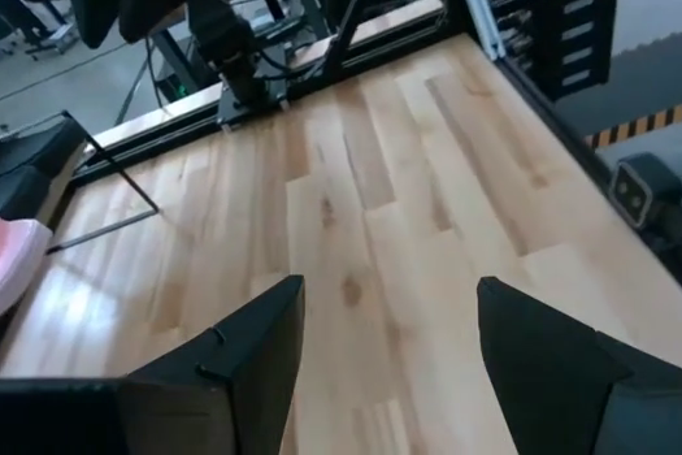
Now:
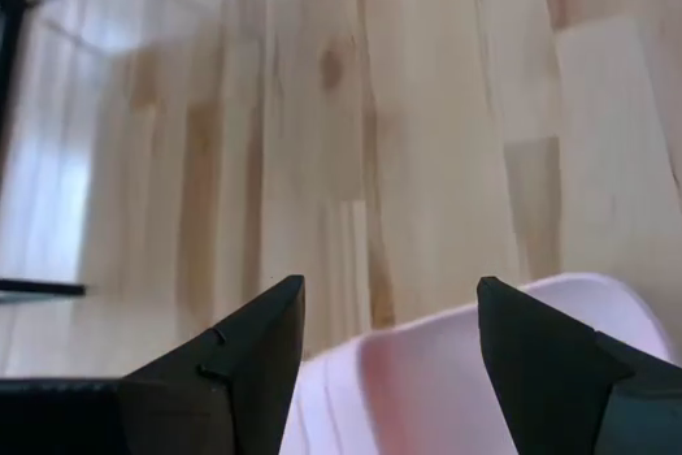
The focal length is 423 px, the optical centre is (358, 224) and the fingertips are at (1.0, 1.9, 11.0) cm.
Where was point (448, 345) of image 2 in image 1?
out of view
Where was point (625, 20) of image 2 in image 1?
[565, 248]
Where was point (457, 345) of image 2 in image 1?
out of view
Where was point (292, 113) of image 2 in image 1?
[320, 327]
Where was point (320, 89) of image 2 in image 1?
[343, 305]
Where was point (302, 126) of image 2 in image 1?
[329, 338]
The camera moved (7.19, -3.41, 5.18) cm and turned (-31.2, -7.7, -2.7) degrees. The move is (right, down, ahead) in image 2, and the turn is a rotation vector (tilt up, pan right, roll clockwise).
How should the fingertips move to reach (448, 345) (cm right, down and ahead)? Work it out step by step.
Match in image 1: out of view, so can't triangulate
Depth ~ 22.6 cm
Right of the camera = (x - centre x) * depth / focal length = (448 - 358) * 22.6 / 423 = 4.8 cm
Down from the camera = (y - centre y) * depth / focal length = (345 - 224) * 22.6 / 423 = 6.5 cm
From the fingertips = (right, down, depth) - fingertips = (4.8, 6.5, 22.6) - (1.0, 1.9, 11.0) = (3.8, 4.6, 11.6) cm
Between the fingers? no
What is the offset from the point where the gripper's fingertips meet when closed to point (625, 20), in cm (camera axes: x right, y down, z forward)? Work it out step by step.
Match in image 1: (565, 248)
Lens distortion: small
With the camera's turn undone = (565, 248) rotated by (31.2, 7.7, 2.7) degrees = (680, 5)
Parallax in x = 680 - 625 = 55 px
Pixels from centre = 680 - 358 = 322 px
Depth = (focal length * move right - pixels from centre * move ahead) / parallax = (423 * 7.19 - 322 * 5.18) / 55 = (3041.37 - 1667.96) / 55 = 1373.41 / 55 = 25.0 cm
Right of the camera ~ 16.0 cm
Down from the camera ~ -12.2 cm
From the fingertips = (right, down, depth) - fingertips = (16.0, -12.2, 25.0) - (1.0, 1.9, 11.0) = (15.0, -14.1, 14.0) cm
Between the fingers? no
